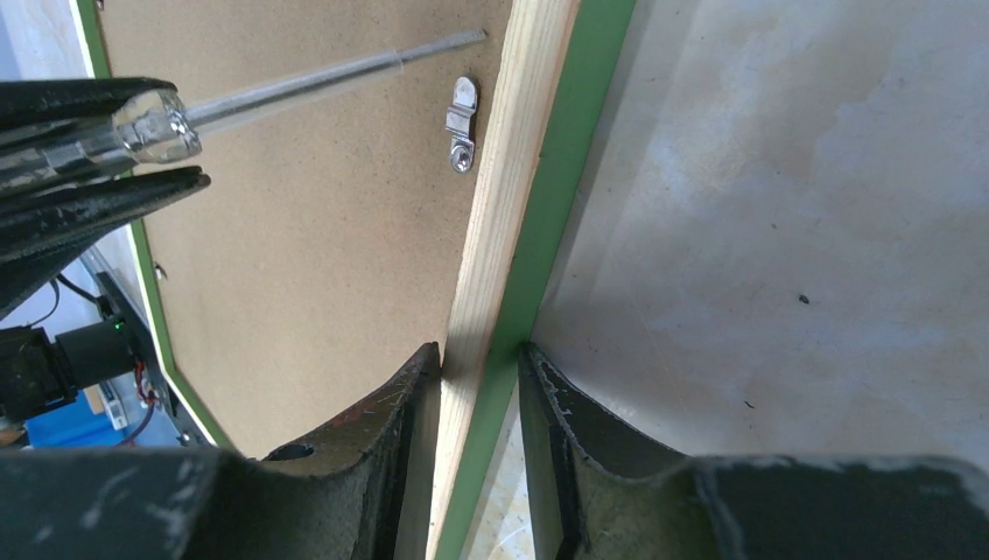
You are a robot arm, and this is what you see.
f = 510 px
The metal clip closer than 0.1 m to the fingertips? Write 1 for yes and 0 for no.
1

If you want to line up with the screwdriver, is it a left or a right move?
Should be left.

